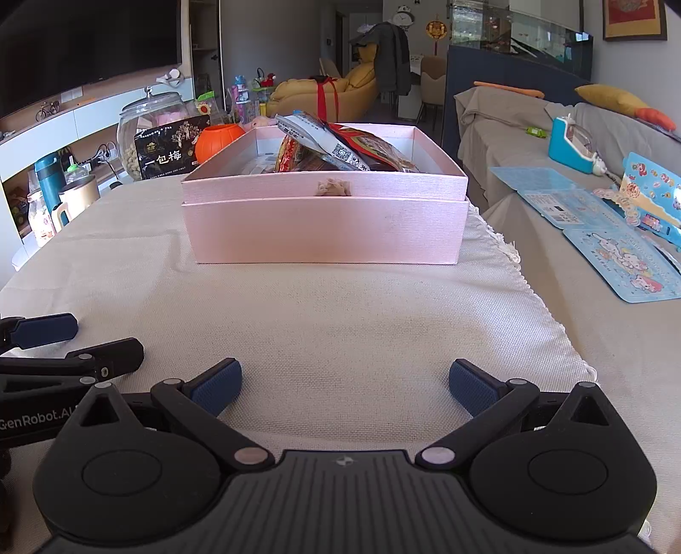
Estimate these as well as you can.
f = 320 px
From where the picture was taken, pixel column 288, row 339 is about 0.167 m away.
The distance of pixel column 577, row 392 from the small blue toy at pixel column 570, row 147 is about 1.070 m.
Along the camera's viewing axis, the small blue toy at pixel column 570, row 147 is 0.761 m out.
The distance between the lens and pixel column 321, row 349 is 0.162 m.
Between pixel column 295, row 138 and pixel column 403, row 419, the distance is 0.194 m.
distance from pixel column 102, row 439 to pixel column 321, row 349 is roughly 0.121 m
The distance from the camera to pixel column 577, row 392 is 0.071 m.
